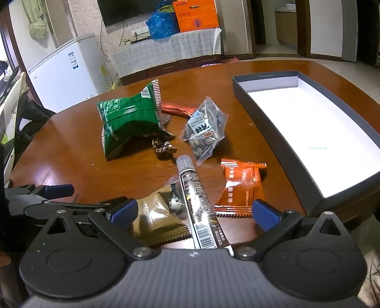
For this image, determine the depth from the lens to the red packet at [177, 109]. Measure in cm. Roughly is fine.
34 centimetres.
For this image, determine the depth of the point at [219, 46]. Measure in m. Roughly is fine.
1.65 metres.
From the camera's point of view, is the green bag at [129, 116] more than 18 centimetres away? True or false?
True.
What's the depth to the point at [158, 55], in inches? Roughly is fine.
68 inches.
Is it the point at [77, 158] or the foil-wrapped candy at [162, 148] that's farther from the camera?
The point at [77, 158].
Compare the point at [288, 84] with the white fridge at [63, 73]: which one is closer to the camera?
The point at [288, 84].
